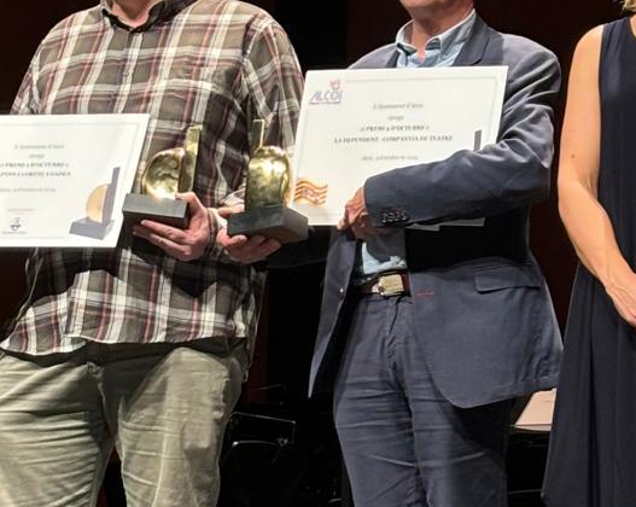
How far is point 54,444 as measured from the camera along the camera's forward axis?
322 cm

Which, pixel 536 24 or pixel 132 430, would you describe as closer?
pixel 132 430

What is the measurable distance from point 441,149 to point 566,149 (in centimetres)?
19

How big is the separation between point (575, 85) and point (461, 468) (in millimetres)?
618

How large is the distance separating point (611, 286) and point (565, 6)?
7.21 m

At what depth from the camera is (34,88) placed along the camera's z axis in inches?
136

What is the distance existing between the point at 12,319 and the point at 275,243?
49 cm

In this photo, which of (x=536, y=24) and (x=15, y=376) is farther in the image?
(x=536, y=24)

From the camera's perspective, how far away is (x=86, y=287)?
3210 millimetres

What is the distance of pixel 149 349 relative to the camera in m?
3.19

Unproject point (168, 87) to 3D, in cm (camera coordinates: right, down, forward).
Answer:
(-24, -27, 331)

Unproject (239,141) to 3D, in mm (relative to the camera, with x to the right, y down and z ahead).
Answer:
(-130, -185, 3361)

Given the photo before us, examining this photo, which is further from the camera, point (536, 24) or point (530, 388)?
point (536, 24)

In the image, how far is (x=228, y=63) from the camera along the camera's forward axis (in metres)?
3.33

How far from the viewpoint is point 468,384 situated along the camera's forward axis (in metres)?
3.04

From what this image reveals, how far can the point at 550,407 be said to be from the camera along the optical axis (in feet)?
14.7

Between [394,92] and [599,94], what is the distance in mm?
332

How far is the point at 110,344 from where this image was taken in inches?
126

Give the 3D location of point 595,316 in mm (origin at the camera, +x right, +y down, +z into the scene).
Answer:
(407, 93, 2978)

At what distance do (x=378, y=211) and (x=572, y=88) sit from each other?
35cm

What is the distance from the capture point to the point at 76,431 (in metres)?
3.23
